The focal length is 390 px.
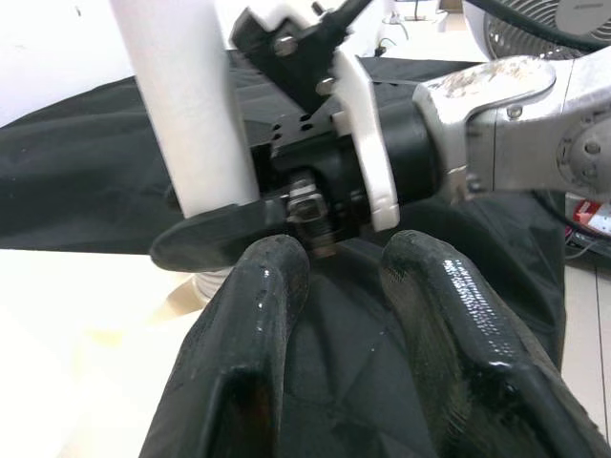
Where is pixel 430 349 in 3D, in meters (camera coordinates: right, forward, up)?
(0.022, 0.069, -0.021)

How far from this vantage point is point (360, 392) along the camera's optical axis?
0.687 ft

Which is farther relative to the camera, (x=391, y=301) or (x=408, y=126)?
(x=408, y=126)

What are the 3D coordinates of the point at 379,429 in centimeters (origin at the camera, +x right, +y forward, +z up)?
(3.6, 19.3, -10.0)

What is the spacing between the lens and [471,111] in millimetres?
154

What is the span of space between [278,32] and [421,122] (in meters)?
0.069

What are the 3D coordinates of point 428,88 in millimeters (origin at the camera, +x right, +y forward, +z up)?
(52, 165, 61)

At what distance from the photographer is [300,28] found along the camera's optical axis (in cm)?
12.5

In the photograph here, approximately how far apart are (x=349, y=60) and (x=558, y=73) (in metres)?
0.090

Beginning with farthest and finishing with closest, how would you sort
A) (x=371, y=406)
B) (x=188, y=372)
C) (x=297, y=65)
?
1. (x=371, y=406)
2. (x=297, y=65)
3. (x=188, y=372)

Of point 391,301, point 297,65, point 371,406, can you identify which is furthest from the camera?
point 371,406

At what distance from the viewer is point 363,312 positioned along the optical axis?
250mm

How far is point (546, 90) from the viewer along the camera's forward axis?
15.1cm

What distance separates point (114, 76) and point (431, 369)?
83.0 centimetres

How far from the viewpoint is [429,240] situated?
0.277 feet

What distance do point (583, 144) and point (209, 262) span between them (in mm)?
155

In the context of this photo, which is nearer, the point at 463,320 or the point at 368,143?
the point at 463,320

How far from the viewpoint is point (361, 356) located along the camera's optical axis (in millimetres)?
227

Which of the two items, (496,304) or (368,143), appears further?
(368,143)

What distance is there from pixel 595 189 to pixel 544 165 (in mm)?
21

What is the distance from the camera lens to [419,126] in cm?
15.9

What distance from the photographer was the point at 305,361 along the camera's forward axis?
0.227 meters

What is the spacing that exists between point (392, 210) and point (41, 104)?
2.252 feet
